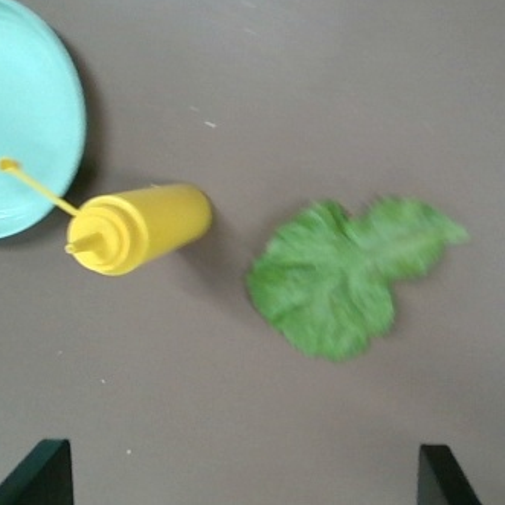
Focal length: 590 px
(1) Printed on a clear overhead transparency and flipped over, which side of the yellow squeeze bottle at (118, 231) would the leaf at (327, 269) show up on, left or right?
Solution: Left.
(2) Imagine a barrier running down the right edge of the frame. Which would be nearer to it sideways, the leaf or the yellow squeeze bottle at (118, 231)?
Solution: The leaf.
